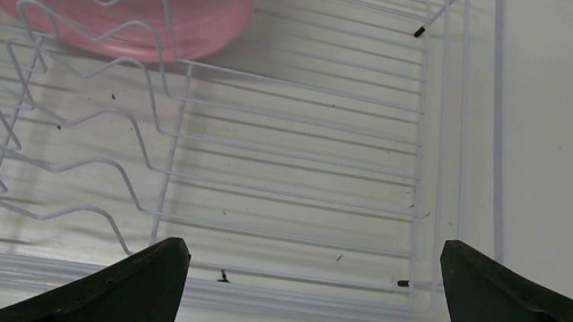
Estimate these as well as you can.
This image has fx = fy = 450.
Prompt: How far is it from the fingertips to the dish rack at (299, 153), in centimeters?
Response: 22.8 cm

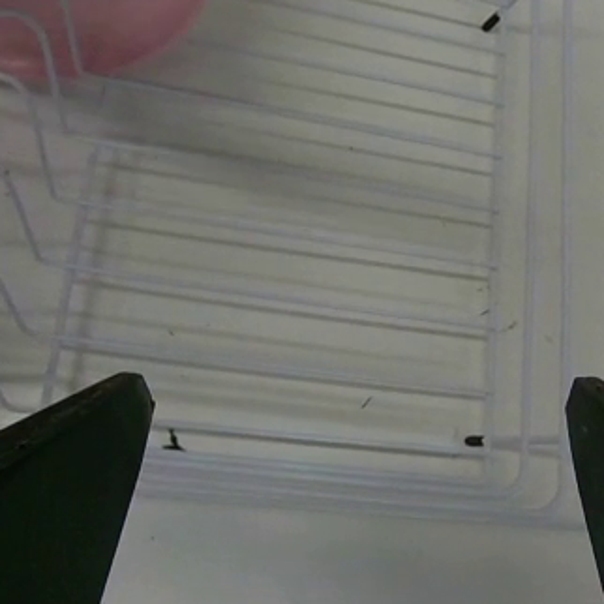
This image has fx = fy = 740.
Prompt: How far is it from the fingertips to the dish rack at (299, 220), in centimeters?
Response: 22.7 cm

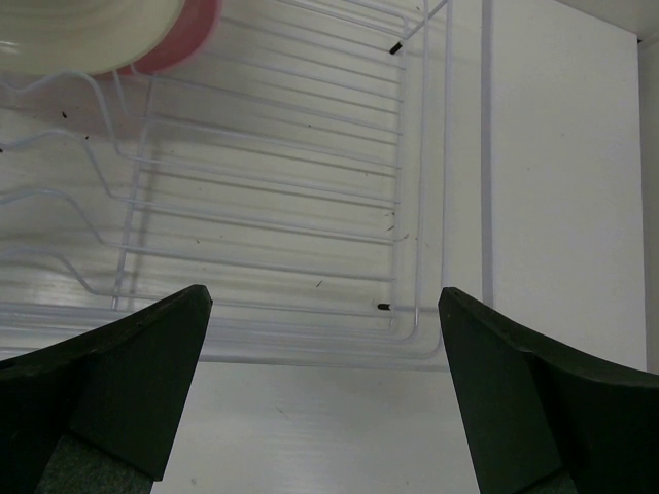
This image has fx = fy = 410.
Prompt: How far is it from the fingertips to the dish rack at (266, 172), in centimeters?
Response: 19.2 cm

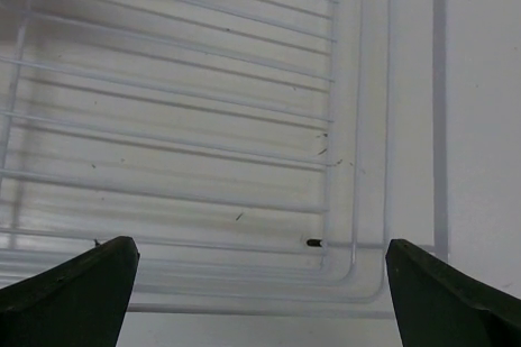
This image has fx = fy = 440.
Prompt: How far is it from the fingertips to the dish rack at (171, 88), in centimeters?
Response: 17.4 cm

